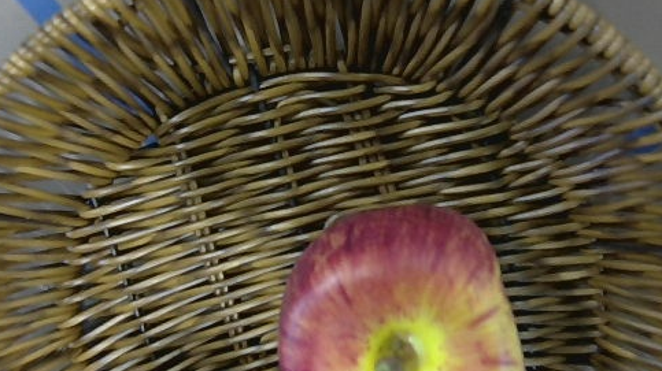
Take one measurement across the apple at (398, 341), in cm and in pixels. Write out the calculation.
True size ≈ 6.8 cm
Edge pixels: (280, 357), (515, 327)
Size in the image = √((515 - 280)² + (357 - 327)²) = 237 px
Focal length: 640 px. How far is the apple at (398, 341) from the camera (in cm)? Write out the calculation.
Distance from the camera = focal length × true size / size in the image = 640 × 6.8 / 237 = 18.4 cm
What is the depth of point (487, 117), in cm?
22.1
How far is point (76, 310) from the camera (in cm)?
23.6
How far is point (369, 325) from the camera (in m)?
0.175
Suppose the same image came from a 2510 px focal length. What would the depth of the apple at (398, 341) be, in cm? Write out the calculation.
Distance from the camera = focal length × true size / size in the image = 2510 × 6.8 / 237 = 72.0 cm
